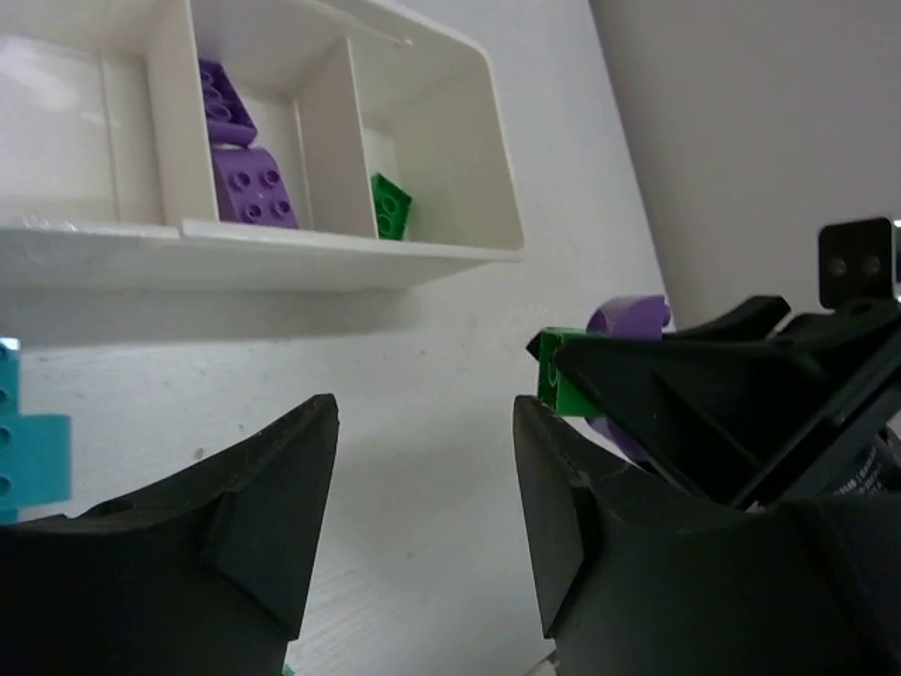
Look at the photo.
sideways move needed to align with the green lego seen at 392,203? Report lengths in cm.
left by 3.5 cm
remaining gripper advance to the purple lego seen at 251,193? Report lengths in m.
around 0.146 m
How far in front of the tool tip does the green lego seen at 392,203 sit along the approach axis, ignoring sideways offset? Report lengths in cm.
around 22.5 cm
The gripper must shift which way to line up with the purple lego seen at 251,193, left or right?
left
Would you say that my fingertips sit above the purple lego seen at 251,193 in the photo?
no
